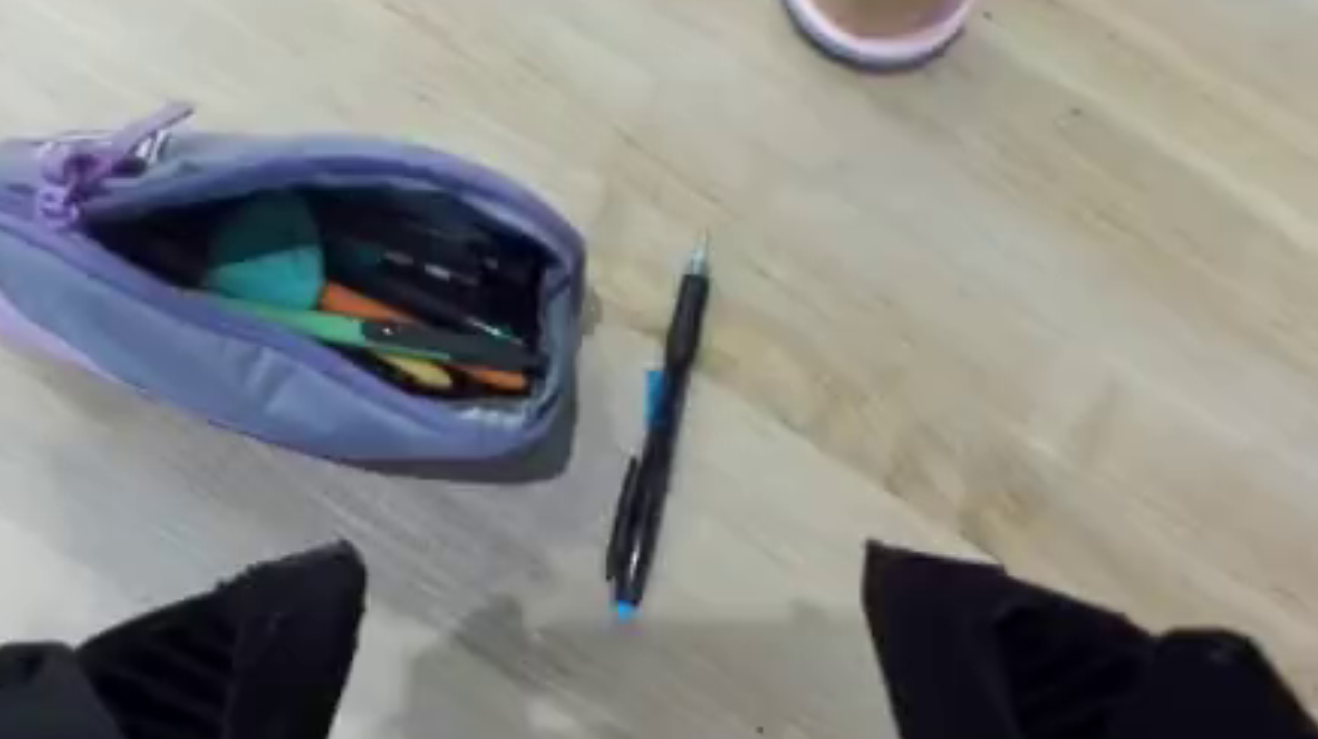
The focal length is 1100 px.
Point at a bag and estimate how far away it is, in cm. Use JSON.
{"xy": [82, 218], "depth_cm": 31.7}
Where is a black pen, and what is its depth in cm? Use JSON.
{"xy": [649, 469], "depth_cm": 40.9}
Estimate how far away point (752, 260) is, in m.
0.429
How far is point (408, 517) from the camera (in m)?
0.408
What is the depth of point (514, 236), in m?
0.348
